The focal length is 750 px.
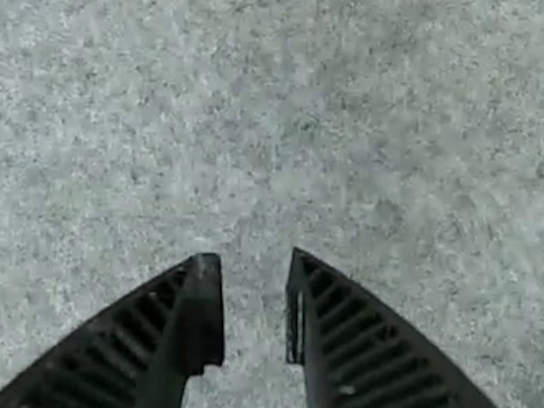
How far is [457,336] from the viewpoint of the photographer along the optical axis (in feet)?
0.95

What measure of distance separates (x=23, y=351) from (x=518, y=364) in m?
0.18

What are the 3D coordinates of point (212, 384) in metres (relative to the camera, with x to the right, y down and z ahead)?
(-0.022, 0.066, 0.279)

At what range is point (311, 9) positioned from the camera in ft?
0.99

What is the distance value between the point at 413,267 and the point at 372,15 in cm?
10.3

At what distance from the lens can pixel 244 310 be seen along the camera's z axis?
28.3cm

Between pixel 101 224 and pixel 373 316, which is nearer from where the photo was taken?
pixel 373 316

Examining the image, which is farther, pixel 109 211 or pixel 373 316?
pixel 109 211

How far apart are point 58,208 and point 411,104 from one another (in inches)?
5.68

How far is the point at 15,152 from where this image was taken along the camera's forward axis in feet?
0.93

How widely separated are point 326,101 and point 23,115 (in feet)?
0.39

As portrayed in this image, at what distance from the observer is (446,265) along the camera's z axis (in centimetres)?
29.2

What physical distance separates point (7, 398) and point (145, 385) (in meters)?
0.02

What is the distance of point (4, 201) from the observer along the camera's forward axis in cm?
28.1

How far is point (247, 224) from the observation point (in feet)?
0.94

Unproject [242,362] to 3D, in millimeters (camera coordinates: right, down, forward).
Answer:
(-11, 58, 280)

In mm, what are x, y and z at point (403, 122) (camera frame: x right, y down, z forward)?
(52, -33, 299)

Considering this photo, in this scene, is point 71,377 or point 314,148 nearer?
point 71,377

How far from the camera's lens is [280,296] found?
0.935 ft

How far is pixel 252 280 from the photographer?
0.28 meters
